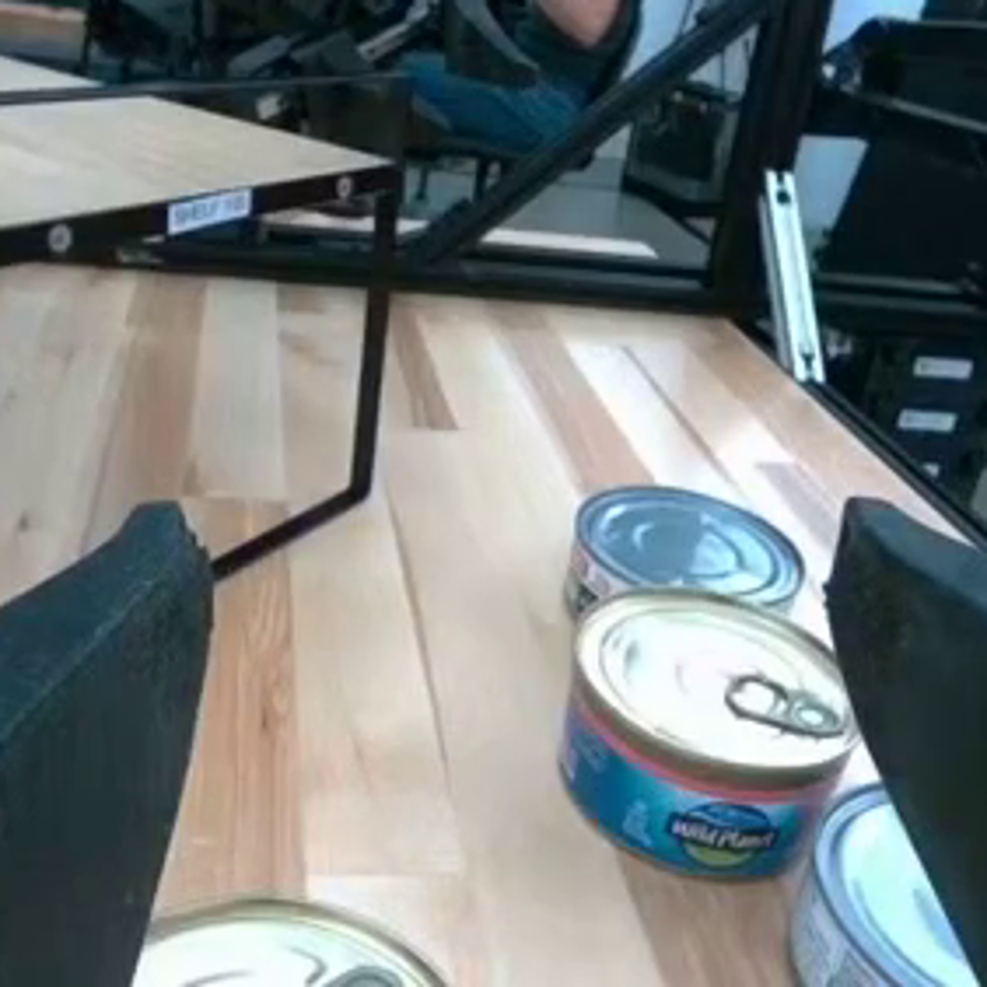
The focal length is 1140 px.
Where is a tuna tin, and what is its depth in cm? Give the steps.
Position in the image: (708, 719)
Opposite edges: (576, 675), (828, 790)
Size in the image = sqrt((828 - 576)^2 + (790 - 675)^2) = 277 px
Actual size: about 6.5 cm
Depth = focal length * actual size / size in the image = 1140 * 6.5 / 277 = 26.8 cm
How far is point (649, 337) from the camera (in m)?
0.574
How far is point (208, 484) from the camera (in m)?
0.394
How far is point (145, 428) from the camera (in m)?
0.423
